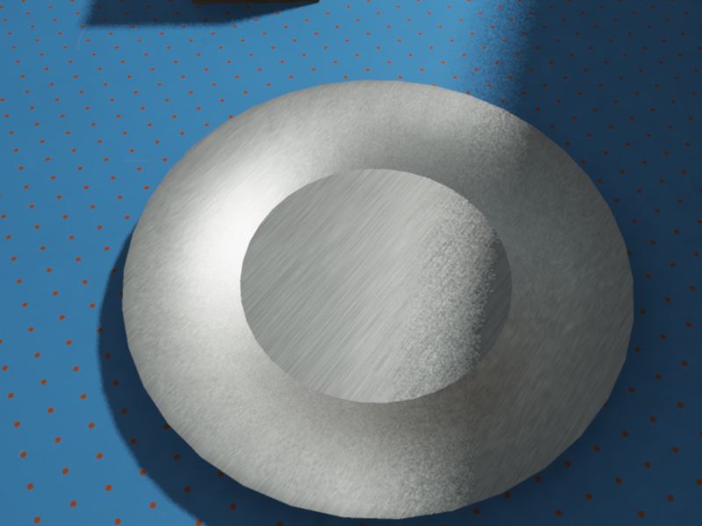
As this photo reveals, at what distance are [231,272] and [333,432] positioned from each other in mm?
66

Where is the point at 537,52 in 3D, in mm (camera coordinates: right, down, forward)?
(79, -90, 285)

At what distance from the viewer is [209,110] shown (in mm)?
270

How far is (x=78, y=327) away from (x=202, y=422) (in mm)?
62

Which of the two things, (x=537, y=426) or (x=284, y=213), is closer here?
(x=537, y=426)

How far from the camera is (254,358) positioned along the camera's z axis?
206 millimetres

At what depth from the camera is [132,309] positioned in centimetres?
20.6

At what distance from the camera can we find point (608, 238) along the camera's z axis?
217 mm

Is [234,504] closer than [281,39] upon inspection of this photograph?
Yes

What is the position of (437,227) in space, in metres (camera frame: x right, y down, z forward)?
(0.030, -0.012, 0.233)

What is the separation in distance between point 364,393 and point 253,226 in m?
0.072

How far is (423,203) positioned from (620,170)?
0.252ft

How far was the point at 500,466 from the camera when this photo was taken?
0.588 feet

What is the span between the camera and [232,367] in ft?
0.657

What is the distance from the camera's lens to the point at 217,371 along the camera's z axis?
199mm

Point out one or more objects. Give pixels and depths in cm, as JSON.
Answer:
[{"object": "plate", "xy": [377, 299], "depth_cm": 21.8}]

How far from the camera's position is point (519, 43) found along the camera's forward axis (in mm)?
288
